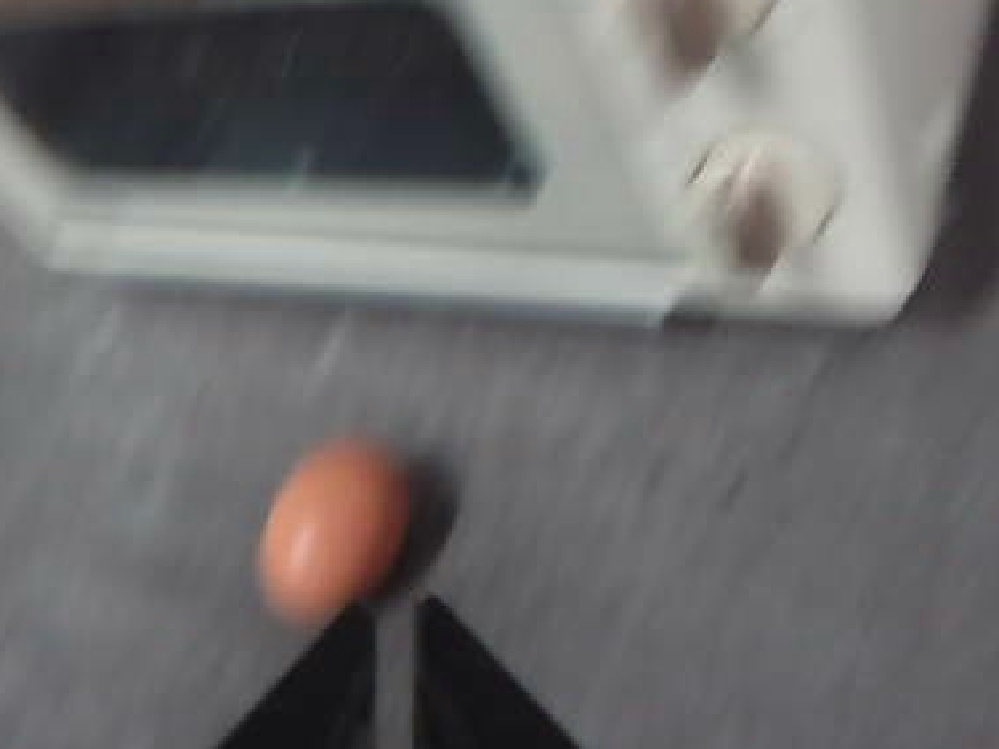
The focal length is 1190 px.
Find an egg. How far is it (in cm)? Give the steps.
Position in the image: (333, 532)
Endpoints: (304, 622), (364, 441)
Span in the image = √((364 - 304)² + (622 - 441)²) = 191 px
Real span ≈ 6.0 cm
Distance from the camera = focal length × real span / span in the image = 1190 × 6.0 / 191 = 37.4 cm
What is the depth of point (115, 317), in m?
0.529
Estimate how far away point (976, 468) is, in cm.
32.7
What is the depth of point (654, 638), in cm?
33.5
